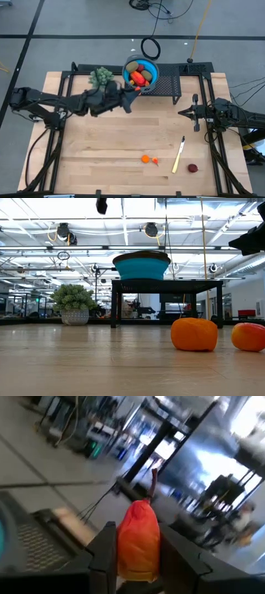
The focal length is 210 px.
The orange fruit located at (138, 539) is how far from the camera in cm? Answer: ~9.0 centimetres
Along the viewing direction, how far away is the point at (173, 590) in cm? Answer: ~8.3 centimetres
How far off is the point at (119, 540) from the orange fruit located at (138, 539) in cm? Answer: ~0.8 centimetres
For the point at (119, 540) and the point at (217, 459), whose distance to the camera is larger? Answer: the point at (217, 459)
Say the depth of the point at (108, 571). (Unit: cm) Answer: ~6.5 centimetres
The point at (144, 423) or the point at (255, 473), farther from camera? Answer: the point at (144, 423)
